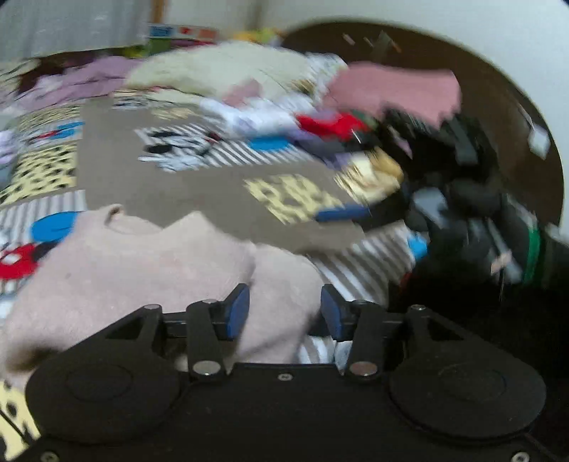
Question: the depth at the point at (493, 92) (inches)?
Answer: 25.6 inches.

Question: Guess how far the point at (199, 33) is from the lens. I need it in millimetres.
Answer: 1399 millimetres.

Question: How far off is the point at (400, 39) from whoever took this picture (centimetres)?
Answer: 87.9 centimetres.

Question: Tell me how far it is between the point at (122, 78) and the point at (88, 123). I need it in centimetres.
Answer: 62.8 centimetres.

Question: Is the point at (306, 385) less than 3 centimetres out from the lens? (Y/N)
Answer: N.

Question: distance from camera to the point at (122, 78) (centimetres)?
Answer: 99.3 centimetres.

